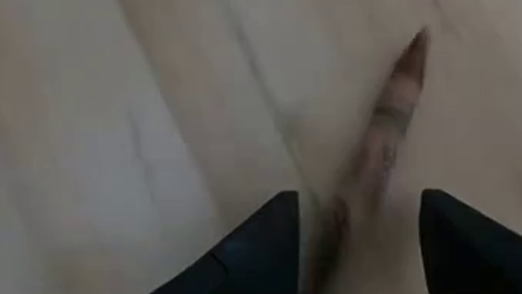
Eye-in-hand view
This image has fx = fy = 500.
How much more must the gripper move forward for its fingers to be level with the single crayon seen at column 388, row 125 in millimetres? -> ~12 mm.
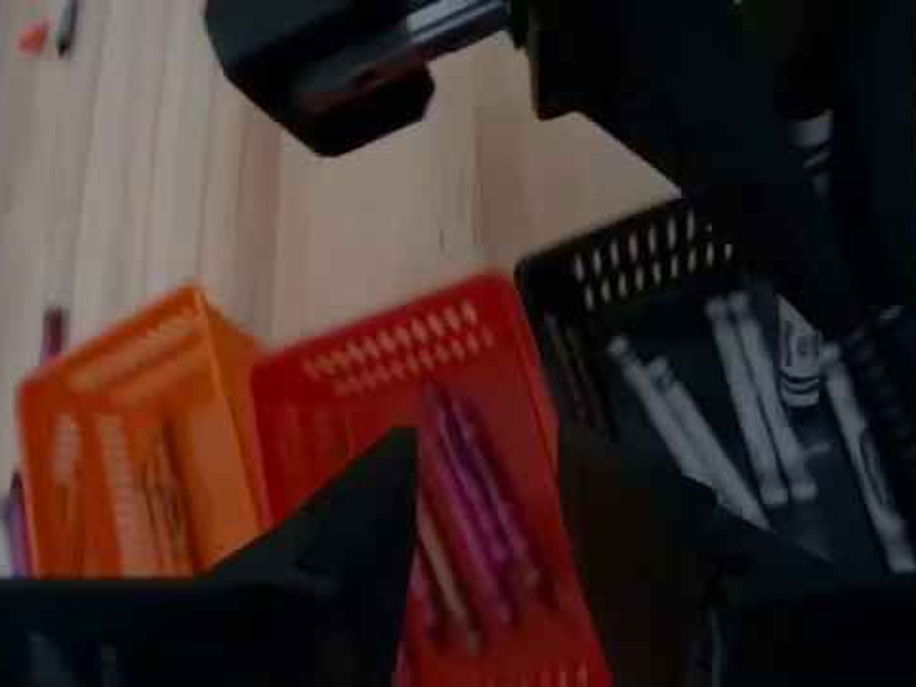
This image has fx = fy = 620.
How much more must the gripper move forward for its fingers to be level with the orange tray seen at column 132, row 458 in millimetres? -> ~180 mm.
